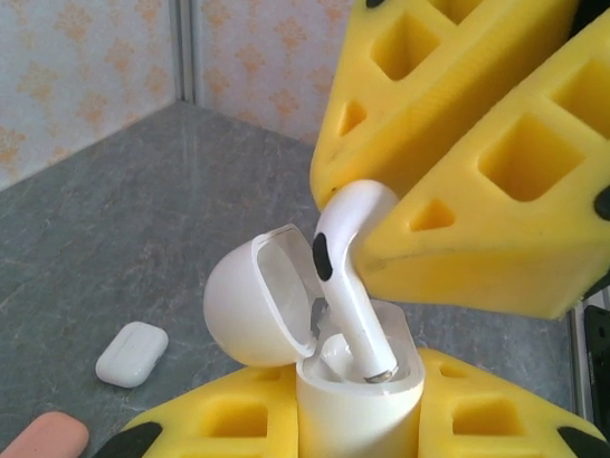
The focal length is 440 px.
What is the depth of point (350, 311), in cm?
6.7
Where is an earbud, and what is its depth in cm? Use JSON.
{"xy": [351, 268], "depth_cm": 6.9}
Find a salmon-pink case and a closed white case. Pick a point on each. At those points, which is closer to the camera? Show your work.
Salmon-pink case: pixel (44, 441), depth ≈ 31.7 cm
Closed white case: pixel (132, 353), depth ≈ 38.1 cm
Depths: 31.7 < 38.1
Answer: salmon-pink case
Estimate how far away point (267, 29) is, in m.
0.738
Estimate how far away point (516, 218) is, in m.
0.057
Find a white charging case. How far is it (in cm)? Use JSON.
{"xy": [356, 408], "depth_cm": 6.2}
